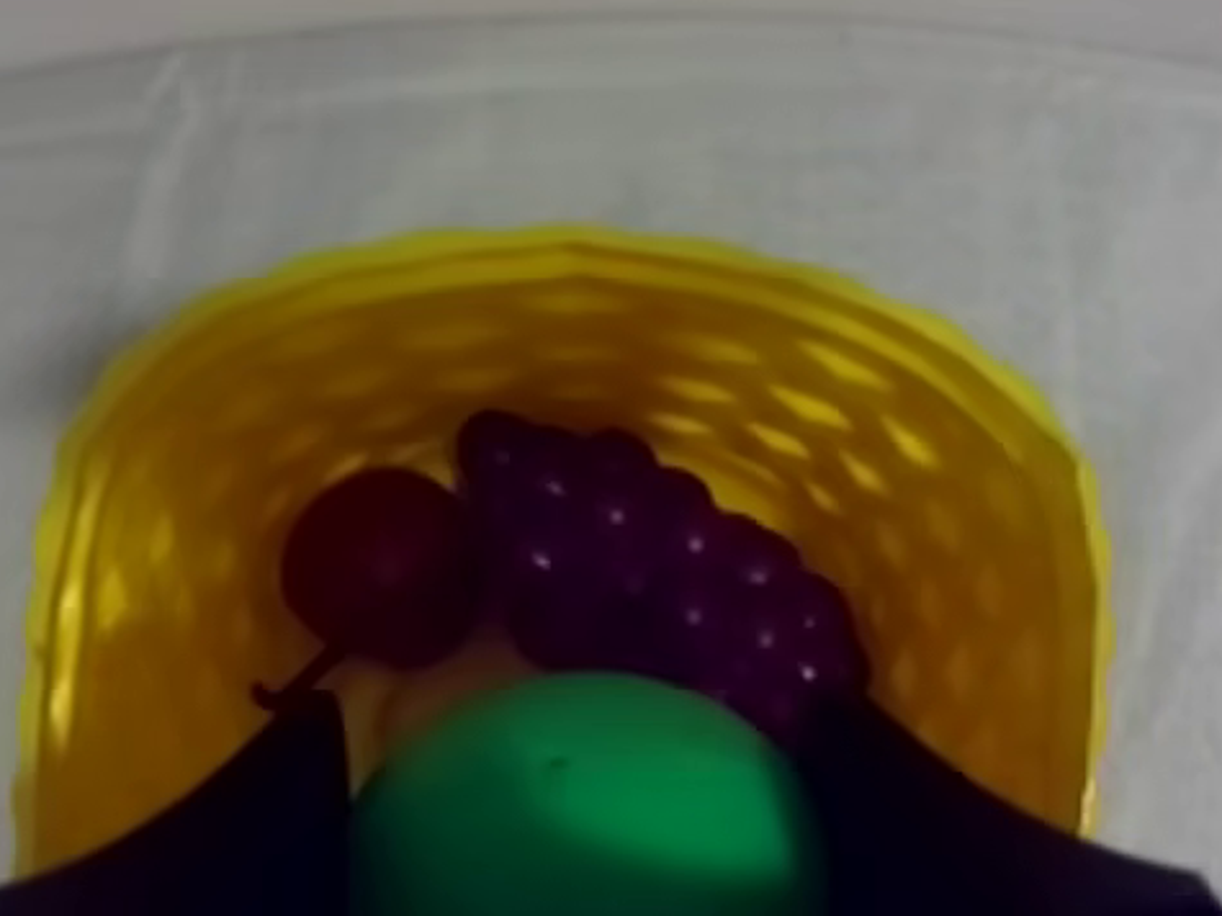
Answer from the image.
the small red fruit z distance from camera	24 centimetres
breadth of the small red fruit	5 centimetres
